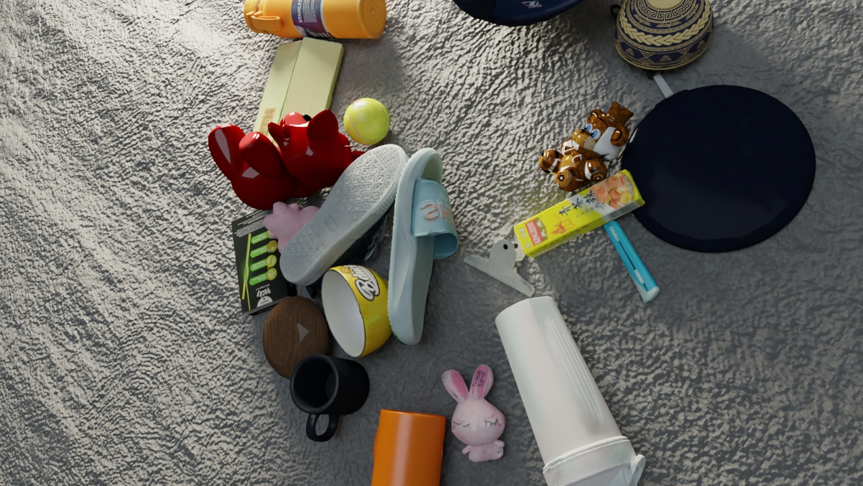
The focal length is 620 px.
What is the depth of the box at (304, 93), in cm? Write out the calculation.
Endpoints: (300, 40), (271, 140)
Physical size ≈ 16.2 cm
Apparent size = √((300 − 271)² + (140 − 40)²) = 104 px
Depth = focal length × physical size ÷ apparent size = 620 × 16.2 ÷ 104 = 96.6 cm
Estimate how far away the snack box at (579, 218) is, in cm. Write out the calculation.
Endpoints: (518, 245), (636, 185)
Physical size ≈ 15.5 cm
Apparent size = √((636 − 518)² + (245 − 185)²) = 132 px
Depth = focal length × physical size ÷ apparent size = 620 × 15.5 ÷ 132 = 72.8 cm
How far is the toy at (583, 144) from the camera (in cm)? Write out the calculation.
Endpoints: (555, 181), (632, 114)
Physical size ≈ 12.0 cm
Apparent size = √((632 − 555)² + (181 − 114)²) = 102 px
Depth = focal length × physical size ÷ apparent size = 620 × 12.0 ÷ 102 = 72.9 cm
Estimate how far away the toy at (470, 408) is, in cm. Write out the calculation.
Endpoints: (479, 365), (496, 459)
Physical size ≈ 11.1 cm
Apparent size = √((496 − 479)² + (459 − 365)²) = 96 px
Depth = focal length × physical size ÷ apparent size = 620 × 11.1 ÷ 96 = 71.7 cm
